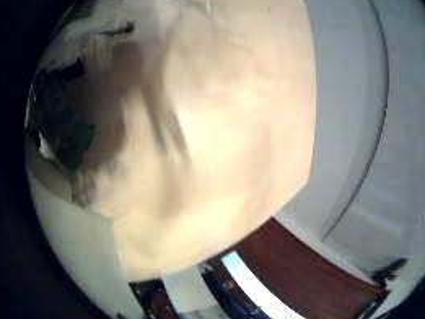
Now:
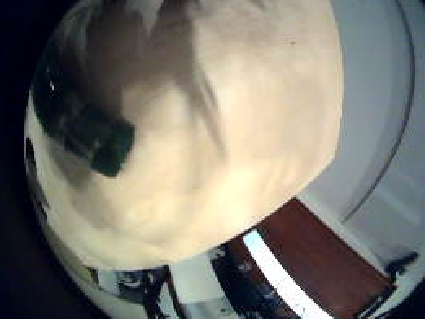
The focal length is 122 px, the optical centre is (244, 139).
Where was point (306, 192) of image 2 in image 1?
[284, 213]
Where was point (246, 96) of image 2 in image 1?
[246, 145]
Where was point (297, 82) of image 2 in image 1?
[277, 133]
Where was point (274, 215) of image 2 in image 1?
[253, 236]
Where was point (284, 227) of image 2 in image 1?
[263, 248]
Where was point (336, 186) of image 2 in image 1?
[312, 206]
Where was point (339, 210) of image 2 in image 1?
[317, 229]
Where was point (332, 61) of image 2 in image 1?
[305, 112]
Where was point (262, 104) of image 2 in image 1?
[255, 149]
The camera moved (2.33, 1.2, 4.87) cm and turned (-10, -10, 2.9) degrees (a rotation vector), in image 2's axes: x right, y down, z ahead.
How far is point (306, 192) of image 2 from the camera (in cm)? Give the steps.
Same point in image 1: (284, 213)
Lens distortion: too large to triangulate
Estimated depth ≈ 122.2 cm
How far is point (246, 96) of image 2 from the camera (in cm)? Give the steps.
Same point in image 1: (246, 145)
Lens distortion: small
With the camera's turn undone = (246, 145) rotated by (10, 10, -2.9) degrees = (267, 123)
Parallax in y = 123 - 96 = 27 px
Pixels from centre = 123 - 139 = -16 px
Depth = (focal length · move down - pixels from centre · move ahead) / parallax = (122 · 1.2 - (-16) · 4.87) / 27 = (146.4 - (-77.92)) / 27 = 224.32 / 27 = 8.3 cm
